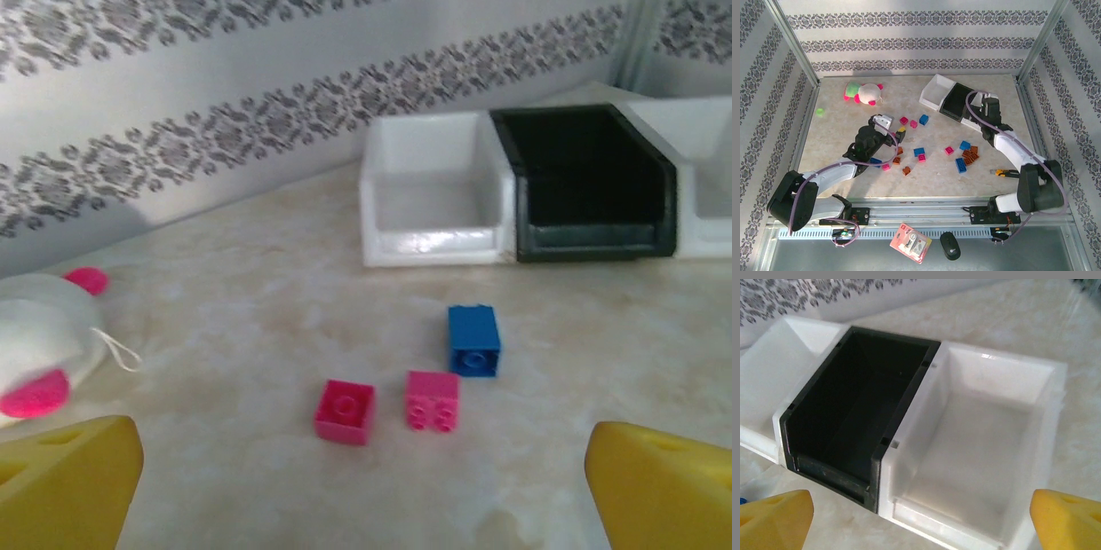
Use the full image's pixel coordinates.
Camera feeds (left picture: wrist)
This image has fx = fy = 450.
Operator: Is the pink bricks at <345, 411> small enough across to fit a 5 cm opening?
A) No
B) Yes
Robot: B
